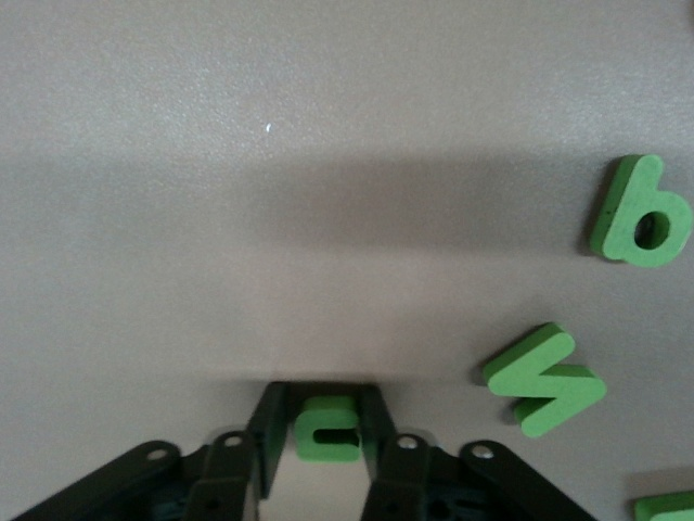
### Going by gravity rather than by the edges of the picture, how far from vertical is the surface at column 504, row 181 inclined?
90°

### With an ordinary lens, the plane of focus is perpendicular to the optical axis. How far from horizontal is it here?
13°

